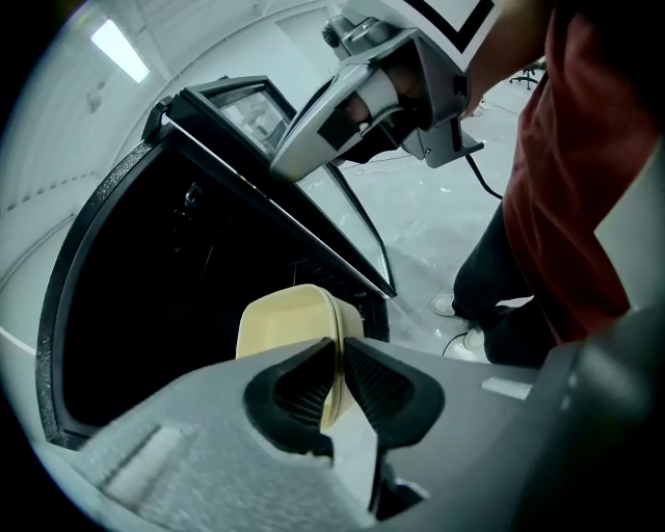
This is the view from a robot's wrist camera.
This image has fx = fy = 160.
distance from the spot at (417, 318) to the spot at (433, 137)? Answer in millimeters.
875mm

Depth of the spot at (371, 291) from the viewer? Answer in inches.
28.4in

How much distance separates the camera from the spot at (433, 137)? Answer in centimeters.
8.2cm

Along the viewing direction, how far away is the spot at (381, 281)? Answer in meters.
0.653m

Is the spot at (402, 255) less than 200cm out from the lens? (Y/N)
Y

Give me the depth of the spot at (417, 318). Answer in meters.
0.769m

